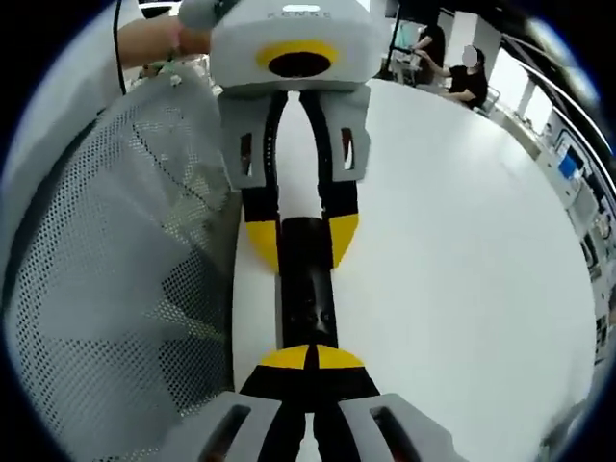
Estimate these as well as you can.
Query: Quick one: the surface at (x=474, y=200) or the surface at (x=407, y=320), which is farther out from the camera?
Result: the surface at (x=474, y=200)
Query: Which is the more distant of the surface at (x=402, y=129) and the surface at (x=387, y=168)?
Result: the surface at (x=402, y=129)
Query: How far does the surface at (x=380, y=355) lie from the point of view of this shot? [mm]
Result: 132 millimeters
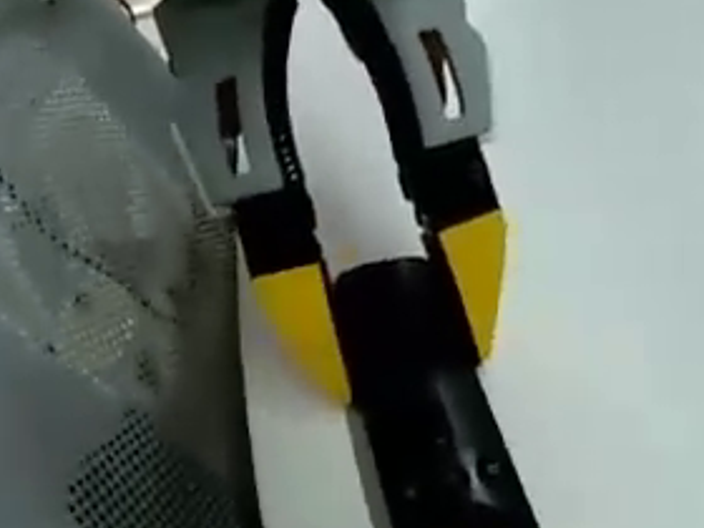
Query: Quick one: the surface at (x=292, y=426) or the surface at (x=302, y=36), which is farther out from the camera?
Result: the surface at (x=302, y=36)
Query: Which is the more distant of the surface at (x=300, y=401) and the surface at (x=476, y=456)?
Result: the surface at (x=300, y=401)
Query: How far does the surface at (x=313, y=300) lie from the point of view of this shot? [mm]
Result: 157 millimeters
